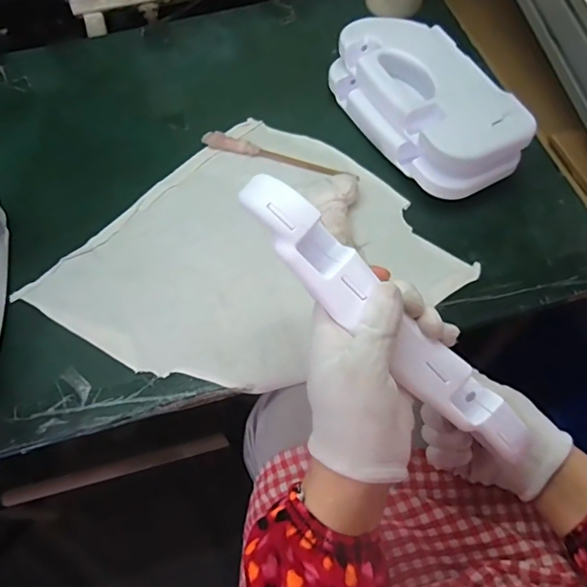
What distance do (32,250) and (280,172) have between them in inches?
11.94

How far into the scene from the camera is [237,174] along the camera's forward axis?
23.44 inches

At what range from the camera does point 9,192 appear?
1.907ft

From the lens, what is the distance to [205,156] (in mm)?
614

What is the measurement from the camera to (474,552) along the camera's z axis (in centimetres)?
39.5

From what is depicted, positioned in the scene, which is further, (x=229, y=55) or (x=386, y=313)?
(x=229, y=55)

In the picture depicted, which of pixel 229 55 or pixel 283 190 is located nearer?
pixel 283 190

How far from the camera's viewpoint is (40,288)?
0.535 meters

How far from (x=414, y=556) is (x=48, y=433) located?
354 mm

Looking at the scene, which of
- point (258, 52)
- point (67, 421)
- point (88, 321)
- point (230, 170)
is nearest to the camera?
point (67, 421)

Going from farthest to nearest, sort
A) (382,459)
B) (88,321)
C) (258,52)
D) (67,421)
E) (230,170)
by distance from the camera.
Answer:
1. (258,52)
2. (230,170)
3. (88,321)
4. (67,421)
5. (382,459)

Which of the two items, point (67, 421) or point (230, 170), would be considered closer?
point (67, 421)

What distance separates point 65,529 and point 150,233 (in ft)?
2.937

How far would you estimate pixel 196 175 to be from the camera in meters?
0.601

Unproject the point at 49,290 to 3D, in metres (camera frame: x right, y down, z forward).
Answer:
(-0.272, -0.003, 0.534)

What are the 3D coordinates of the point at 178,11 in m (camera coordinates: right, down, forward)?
(-0.227, -0.558, 0.950)

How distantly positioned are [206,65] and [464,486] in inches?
23.82

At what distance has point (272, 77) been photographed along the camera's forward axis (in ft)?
2.134

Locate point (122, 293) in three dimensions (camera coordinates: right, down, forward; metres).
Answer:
(-0.188, 0.000, 0.529)

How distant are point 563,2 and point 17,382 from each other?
74.1 cm

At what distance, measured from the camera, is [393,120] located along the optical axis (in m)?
0.560

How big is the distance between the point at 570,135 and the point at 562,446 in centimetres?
41.1

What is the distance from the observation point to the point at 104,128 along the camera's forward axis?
62.8 cm
